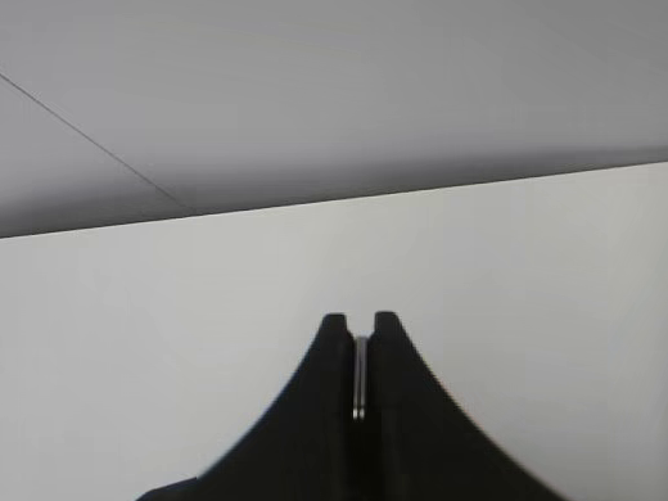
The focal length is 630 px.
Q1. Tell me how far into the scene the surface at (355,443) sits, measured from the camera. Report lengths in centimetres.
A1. Roughly 10.3 cm.

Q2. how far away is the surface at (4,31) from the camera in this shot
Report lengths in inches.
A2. 14.7 in, roughly.

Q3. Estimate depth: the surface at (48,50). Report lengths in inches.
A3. The camera is 15.0 in from the surface at (48,50).

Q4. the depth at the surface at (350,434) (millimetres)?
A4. About 88 mm from the camera.

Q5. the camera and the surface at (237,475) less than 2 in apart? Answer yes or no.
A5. no

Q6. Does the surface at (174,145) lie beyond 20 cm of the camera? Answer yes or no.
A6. yes

